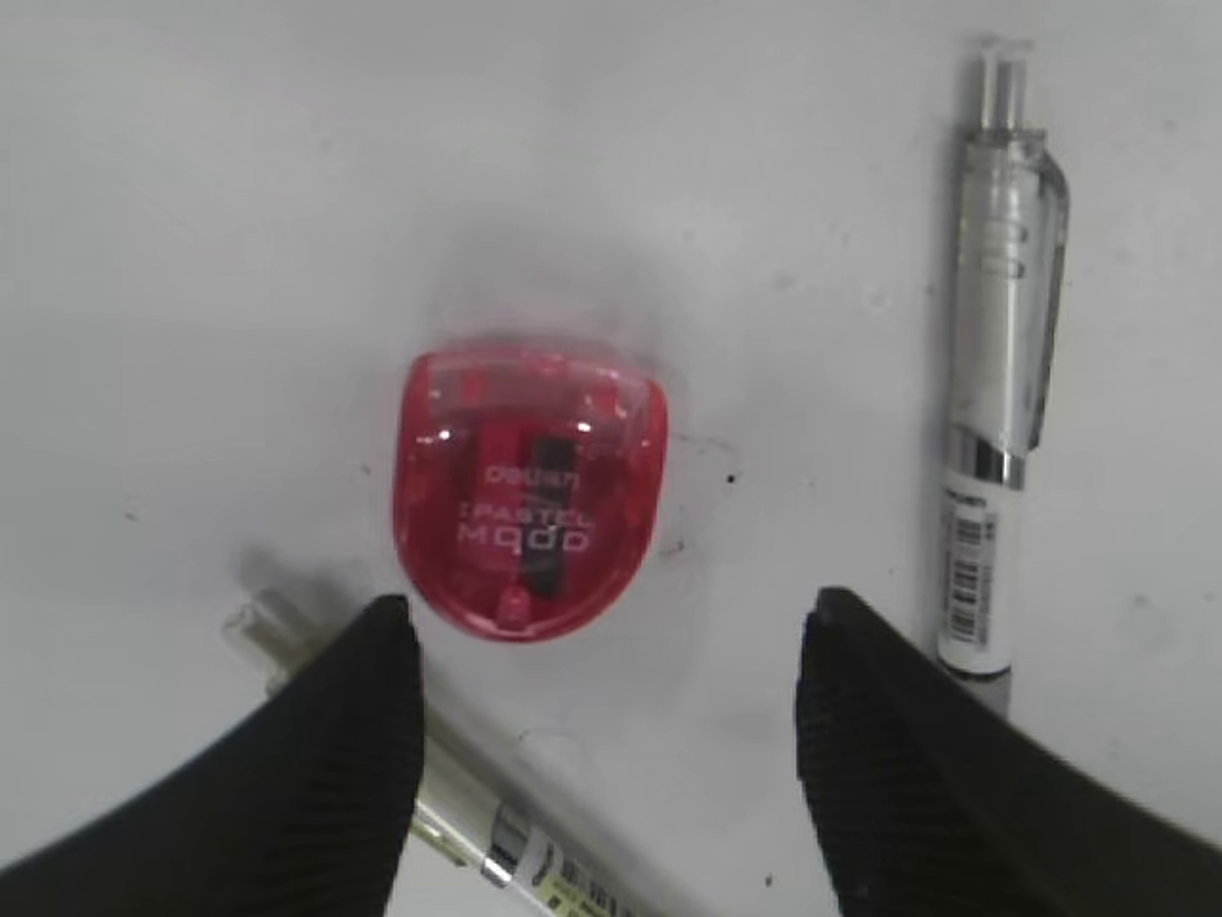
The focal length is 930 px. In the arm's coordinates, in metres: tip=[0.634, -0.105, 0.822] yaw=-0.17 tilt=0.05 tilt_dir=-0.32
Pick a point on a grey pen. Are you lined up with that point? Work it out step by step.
Grey pen: pixel (1012, 186)
Where the gripper would land: (600, 575)
Offset right in the picture ≈ 0.056 m
Offset up in the picture ≈ 0.050 m
Picture right, in the arm's axes = (cos(yaw), sin(yaw)) = (cos(-0.17), sin(-0.17)) = (0.986, -0.169)
Picture up, in the arm's axes = (-sin(yaw), cos(yaw)) = (0.169, 0.986)
Move = offset right × picture right + offset up × picture up = 0.056 × (0.986, -0.169) + 0.050 × (0.169, 0.986) = (0.064, 0.040) m
Target = tip + move = (0.634, -0.105) + (0.064, 0.040) = (0.698, -0.065) m
Length of the move = √(0.064² + 0.040²) = 0.075 m
Lined up (within 0.02 m)? 0.075 ≥ 0.02, so no
